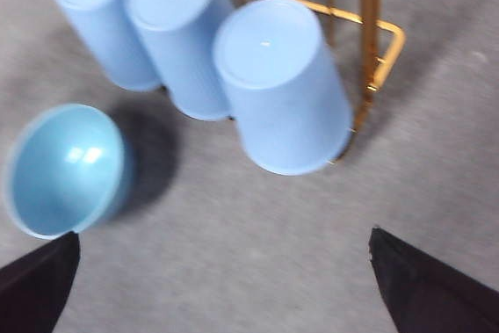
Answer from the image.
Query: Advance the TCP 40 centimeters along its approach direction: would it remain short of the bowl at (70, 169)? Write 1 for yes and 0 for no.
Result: 0
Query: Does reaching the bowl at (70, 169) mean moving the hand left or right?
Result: left
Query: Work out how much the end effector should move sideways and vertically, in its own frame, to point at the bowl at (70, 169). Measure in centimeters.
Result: left: 15.3 centimeters, down: 9.0 centimeters
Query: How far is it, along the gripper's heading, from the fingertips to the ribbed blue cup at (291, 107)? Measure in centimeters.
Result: 10.3 centimeters
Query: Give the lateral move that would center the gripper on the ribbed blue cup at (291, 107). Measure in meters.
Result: right: 0.035 meters
